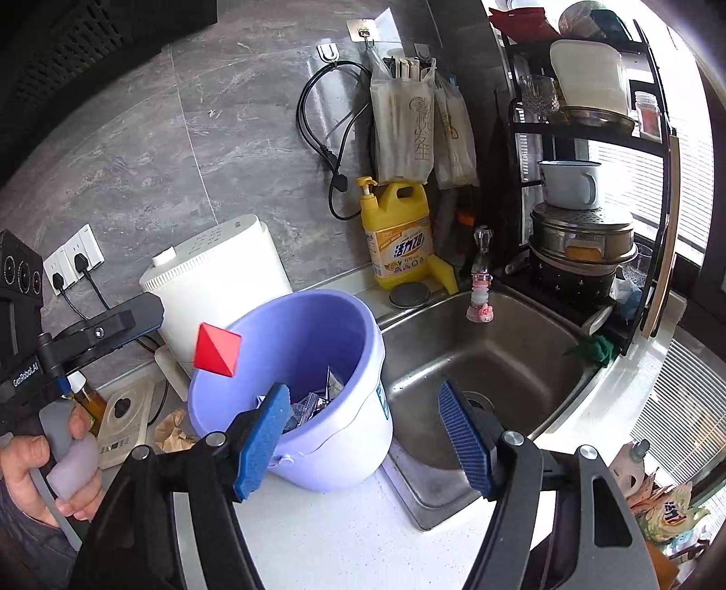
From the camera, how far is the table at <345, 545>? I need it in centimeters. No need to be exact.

approximately 22 centimeters

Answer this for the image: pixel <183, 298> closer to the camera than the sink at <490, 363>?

yes

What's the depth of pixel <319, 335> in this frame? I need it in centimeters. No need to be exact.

approximately 33 centimeters

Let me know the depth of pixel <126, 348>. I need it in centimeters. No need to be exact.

approximately 46 centimeters

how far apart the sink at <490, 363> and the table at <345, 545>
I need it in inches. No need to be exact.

approximately 19 inches

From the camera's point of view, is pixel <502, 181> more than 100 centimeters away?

no

